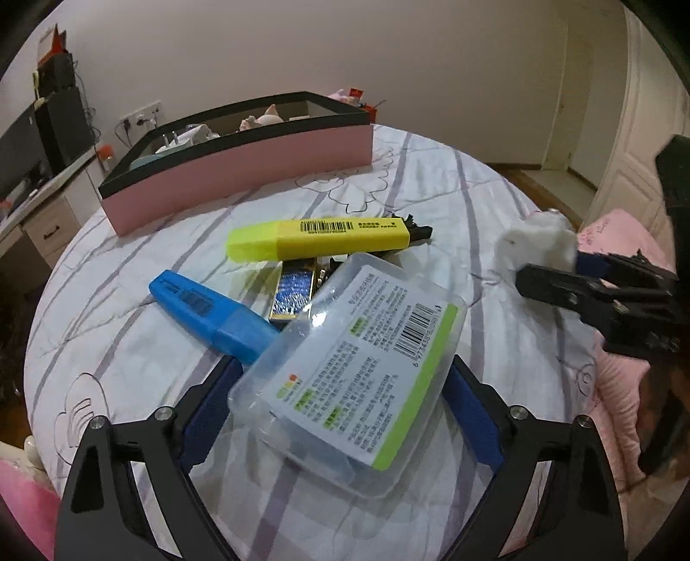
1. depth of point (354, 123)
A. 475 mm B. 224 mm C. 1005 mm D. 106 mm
B
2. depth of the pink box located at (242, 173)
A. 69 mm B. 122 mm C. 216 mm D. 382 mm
C
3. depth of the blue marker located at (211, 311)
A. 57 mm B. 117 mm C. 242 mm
B
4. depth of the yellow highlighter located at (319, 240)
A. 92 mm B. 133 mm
B
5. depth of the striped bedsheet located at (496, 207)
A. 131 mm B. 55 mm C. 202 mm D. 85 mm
C
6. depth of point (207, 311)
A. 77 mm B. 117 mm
B
